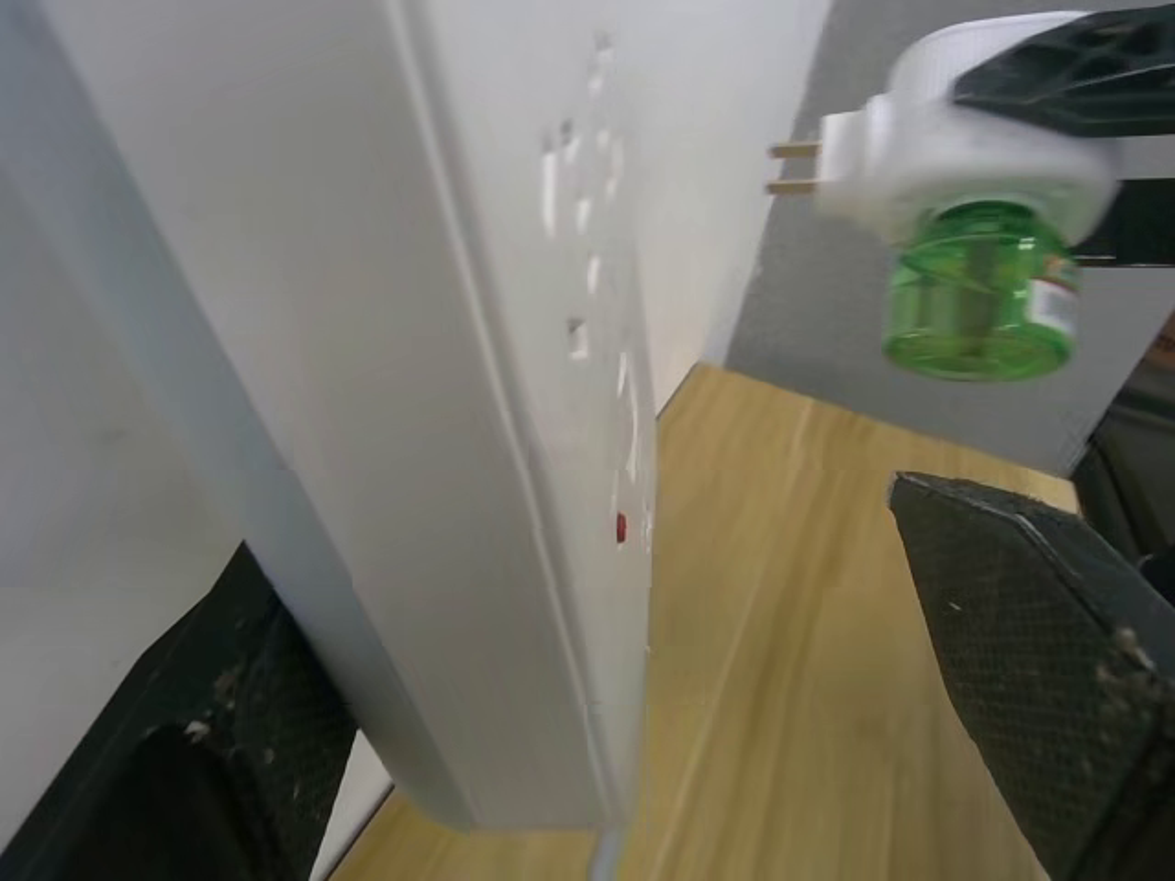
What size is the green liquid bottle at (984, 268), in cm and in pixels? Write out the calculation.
Real size ≈ 4.0 cm
Opposite edges: (978, 381), (988, 203)
Size in the image = √((988 − 978)² + (381 − 203)²) = 178 px
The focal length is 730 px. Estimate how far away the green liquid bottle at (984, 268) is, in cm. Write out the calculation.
Depth = focal length × real size ÷ size in the image = 730 × 4.0 ÷ 178 = 16.4 cm
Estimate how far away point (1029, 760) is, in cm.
7.0
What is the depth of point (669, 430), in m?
0.519
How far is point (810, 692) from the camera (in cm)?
35.1
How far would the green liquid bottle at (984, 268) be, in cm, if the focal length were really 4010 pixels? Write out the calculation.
Depth = focal length × real size ÷ size in the image = 4010 × 4.0 ÷ 178 = 90.1 cm
